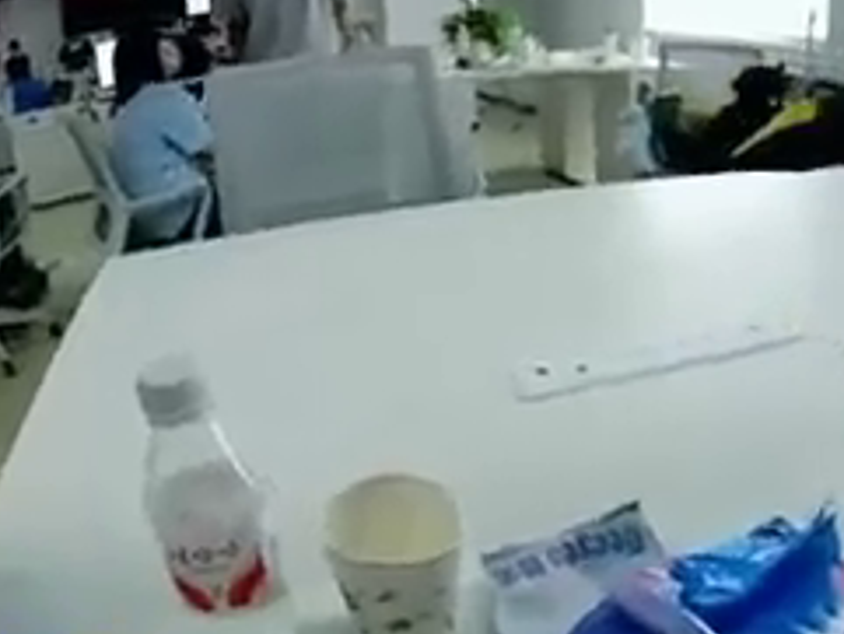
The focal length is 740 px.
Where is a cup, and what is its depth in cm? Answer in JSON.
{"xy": [393, 523], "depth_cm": 37.0}
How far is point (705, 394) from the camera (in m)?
0.596
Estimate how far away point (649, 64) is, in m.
3.235
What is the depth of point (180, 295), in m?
0.843
